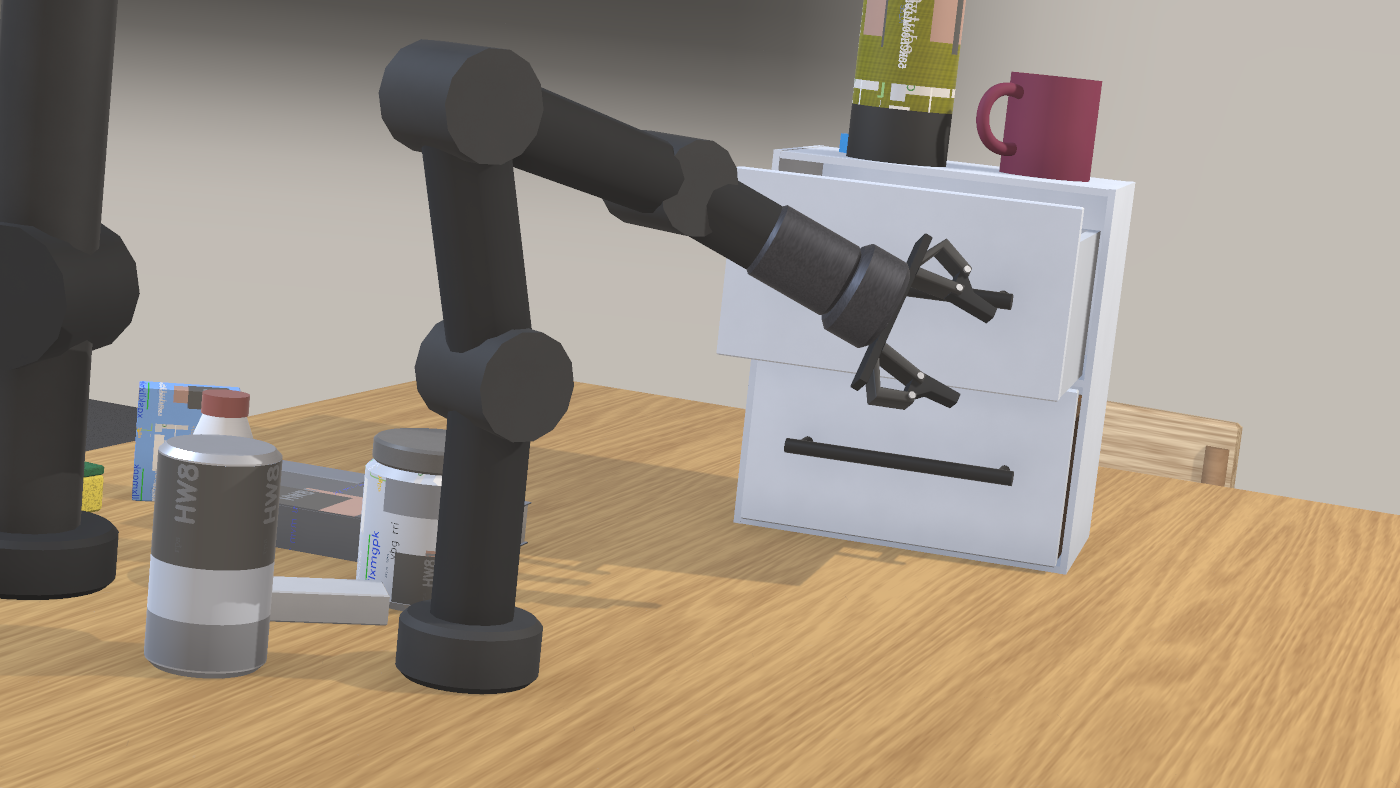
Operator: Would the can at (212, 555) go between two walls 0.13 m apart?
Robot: yep
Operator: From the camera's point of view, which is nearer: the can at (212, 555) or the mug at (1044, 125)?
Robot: the can
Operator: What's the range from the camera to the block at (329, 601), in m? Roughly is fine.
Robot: 1.4 m
